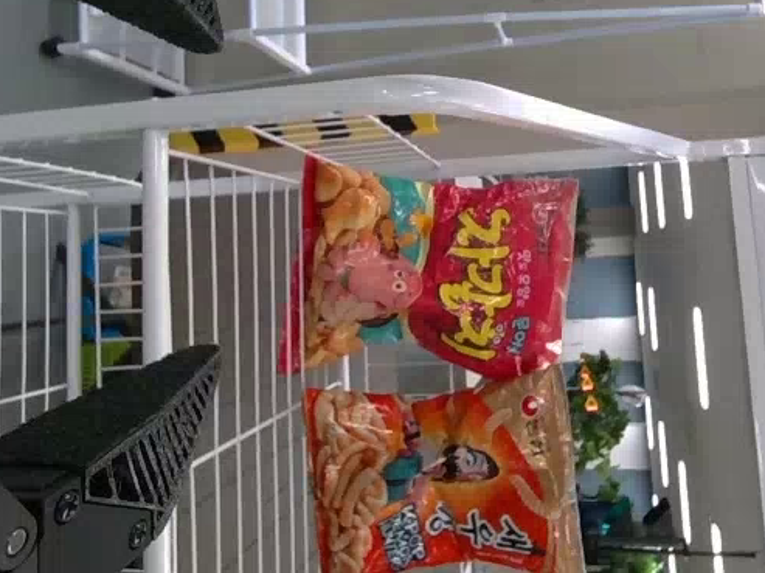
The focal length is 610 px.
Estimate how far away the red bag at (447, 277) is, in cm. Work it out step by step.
True span ≈ 20.3 cm
Edge pixels: (304, 266), (567, 287)
Span in pixels = √((567 − 304)² + (287 − 266)²) = 264 px
Distance from the camera = focal length × true span / span in pixels = 610 × 20.3 / 264 = 46.9 cm
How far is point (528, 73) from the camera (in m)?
1.56
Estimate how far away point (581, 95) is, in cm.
153.4
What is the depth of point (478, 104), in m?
0.30
